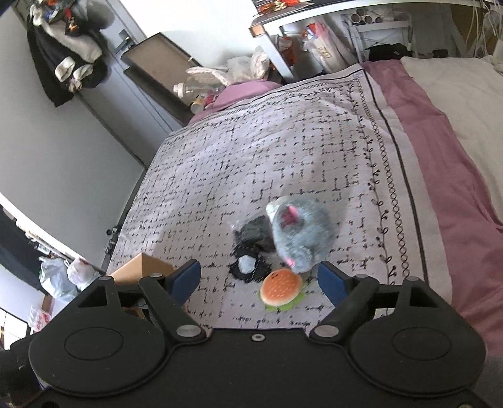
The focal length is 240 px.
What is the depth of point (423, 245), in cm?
25.7
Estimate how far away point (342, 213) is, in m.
0.342
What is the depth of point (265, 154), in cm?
48.4
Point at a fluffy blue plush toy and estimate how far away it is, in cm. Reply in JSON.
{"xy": [302, 227], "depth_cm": 29.2}
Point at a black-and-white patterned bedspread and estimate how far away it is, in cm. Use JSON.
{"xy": [327, 138], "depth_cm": 44.6}
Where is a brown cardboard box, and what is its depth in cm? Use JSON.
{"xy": [142, 265], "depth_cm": 34.8}
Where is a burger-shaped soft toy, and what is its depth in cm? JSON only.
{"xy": [282, 288], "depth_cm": 28.3}
